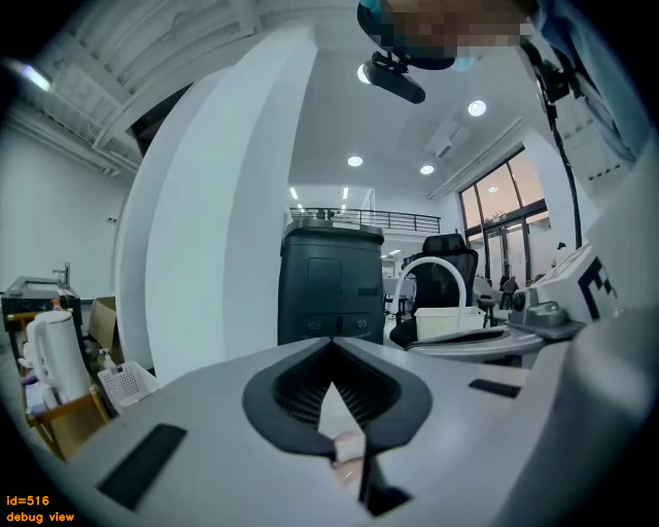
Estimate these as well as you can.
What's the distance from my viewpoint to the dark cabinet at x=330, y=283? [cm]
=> 68.4 centimetres
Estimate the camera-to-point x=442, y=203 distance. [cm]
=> 573.6 centimetres
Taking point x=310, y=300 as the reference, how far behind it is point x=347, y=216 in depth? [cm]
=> 551.6 centimetres
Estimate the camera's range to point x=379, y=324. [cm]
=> 73.8 centimetres
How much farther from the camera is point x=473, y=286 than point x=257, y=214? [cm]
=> 60.0 centimetres
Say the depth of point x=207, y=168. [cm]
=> 19.8 centimetres
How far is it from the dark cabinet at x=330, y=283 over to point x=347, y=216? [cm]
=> 588.6 centimetres
